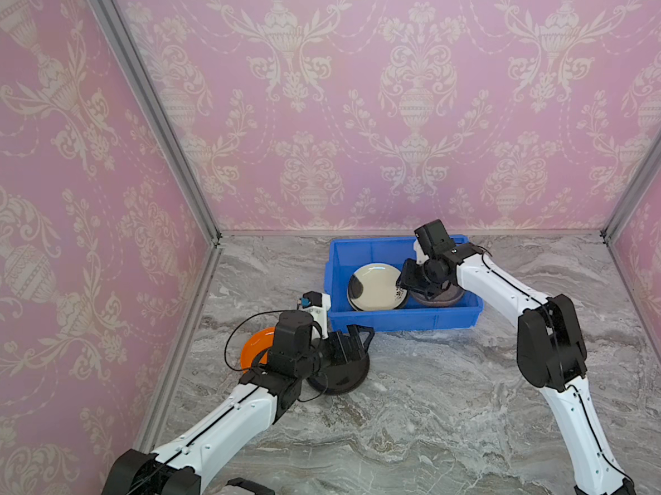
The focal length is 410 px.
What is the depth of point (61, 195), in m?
0.712
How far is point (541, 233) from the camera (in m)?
1.258
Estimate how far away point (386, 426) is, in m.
0.877
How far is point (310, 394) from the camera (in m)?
0.918
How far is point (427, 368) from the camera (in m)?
0.961
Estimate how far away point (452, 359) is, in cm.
97.8
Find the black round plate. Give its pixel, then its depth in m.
(332, 381), 0.919 m
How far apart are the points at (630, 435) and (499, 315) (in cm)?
37.4
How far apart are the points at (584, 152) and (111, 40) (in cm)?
108.7
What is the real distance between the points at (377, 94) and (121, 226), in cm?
62.2
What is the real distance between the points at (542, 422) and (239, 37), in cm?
102.3
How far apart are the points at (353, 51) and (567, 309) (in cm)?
67.1
